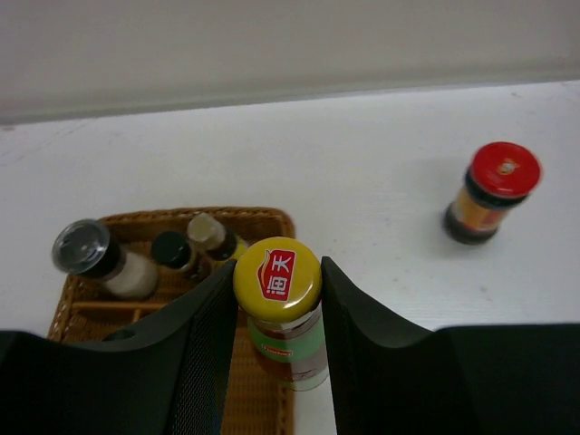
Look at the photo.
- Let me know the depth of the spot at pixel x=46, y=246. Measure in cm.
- Approx. 55.0 cm.
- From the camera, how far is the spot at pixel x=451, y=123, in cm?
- Approx. 55.6 cm.
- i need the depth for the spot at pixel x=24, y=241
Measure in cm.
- Approx. 56.1 cm.
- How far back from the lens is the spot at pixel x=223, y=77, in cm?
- Approx. 61.8 cm.
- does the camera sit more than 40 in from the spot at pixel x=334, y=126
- No.
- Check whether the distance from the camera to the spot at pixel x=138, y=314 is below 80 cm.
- Yes.
